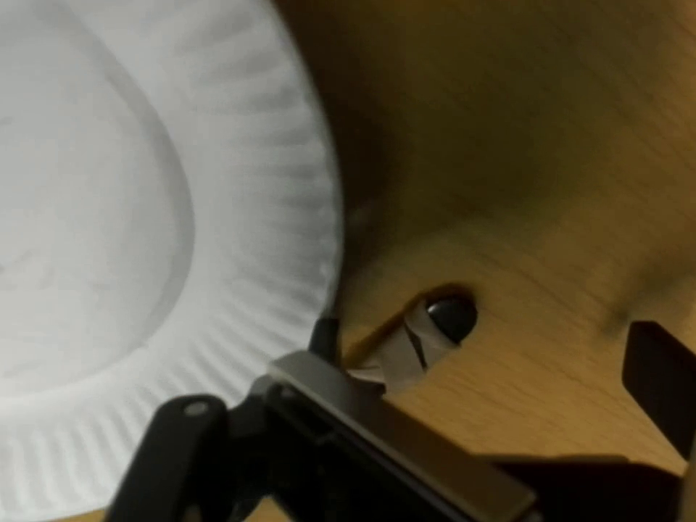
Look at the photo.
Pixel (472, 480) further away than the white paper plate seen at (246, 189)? nope
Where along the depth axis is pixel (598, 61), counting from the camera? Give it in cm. I'd estimate 13 centimetres.
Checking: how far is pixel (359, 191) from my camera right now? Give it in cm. Roughly 15 centimetres from the viewpoint.
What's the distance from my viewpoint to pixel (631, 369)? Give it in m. Its depth is about 0.15 metres.
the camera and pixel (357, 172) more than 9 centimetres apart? yep
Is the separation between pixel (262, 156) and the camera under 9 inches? yep
